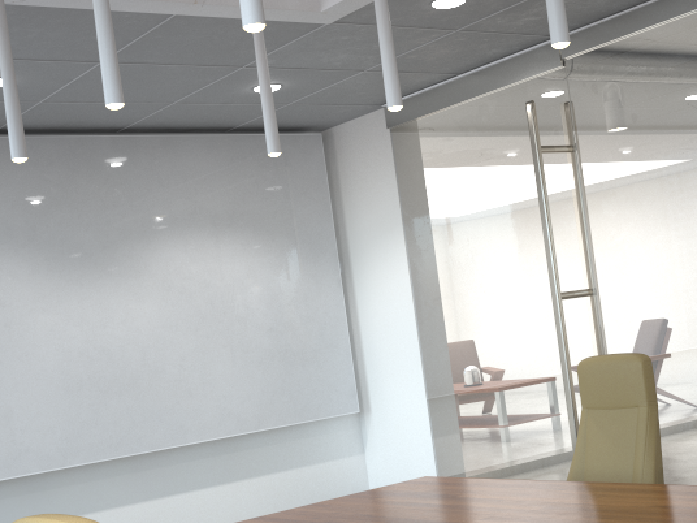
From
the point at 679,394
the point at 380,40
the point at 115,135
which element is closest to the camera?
the point at 380,40

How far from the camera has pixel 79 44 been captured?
664 cm

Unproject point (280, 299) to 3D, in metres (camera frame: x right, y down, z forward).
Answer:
(-0.57, 0.33, 9.73)

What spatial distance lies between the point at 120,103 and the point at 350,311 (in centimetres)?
614

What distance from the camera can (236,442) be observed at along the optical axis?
31.3 feet

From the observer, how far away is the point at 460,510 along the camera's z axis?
4.69 meters

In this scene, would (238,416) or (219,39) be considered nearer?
(219,39)

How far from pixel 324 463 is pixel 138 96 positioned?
3687mm

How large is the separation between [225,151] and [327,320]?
1.68m

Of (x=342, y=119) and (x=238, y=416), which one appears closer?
(x=238, y=416)

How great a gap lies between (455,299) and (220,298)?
191 centimetres

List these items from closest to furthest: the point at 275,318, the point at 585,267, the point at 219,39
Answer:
the point at 219,39
the point at 585,267
the point at 275,318

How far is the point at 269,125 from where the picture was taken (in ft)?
19.3

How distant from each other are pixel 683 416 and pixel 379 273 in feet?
10.8

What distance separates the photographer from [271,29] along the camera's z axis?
6.85 meters

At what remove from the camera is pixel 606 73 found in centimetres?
773

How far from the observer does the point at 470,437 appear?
908 cm

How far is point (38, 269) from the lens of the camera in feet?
28.0

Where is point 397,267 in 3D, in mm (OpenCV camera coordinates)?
(412, 52, 9718)

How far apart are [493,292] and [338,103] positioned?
6.48 feet

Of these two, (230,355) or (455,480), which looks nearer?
(455,480)

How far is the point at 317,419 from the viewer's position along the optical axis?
9.79 meters

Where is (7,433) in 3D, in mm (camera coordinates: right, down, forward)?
(-2441, 1234, 8238)
